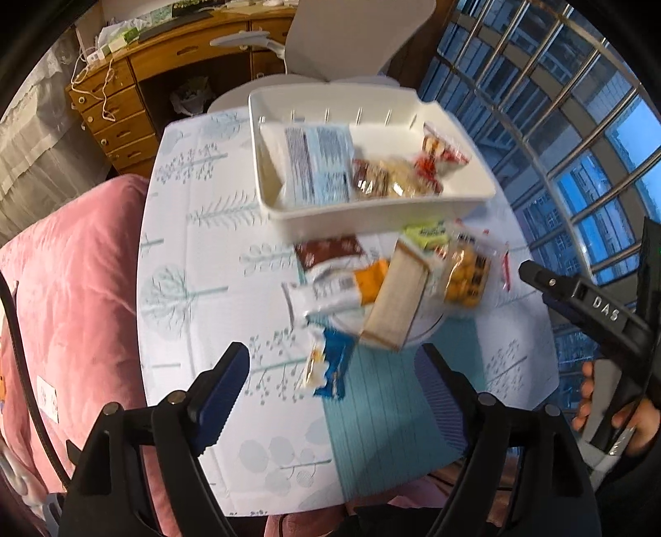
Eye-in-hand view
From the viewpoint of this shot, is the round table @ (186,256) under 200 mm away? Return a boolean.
false

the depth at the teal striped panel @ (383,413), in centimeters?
26.7 cm

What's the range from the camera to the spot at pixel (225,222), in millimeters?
316 mm

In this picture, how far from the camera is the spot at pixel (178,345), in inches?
10.2 in

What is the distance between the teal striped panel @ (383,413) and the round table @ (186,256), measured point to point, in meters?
0.314 m

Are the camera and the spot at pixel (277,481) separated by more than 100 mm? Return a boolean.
true

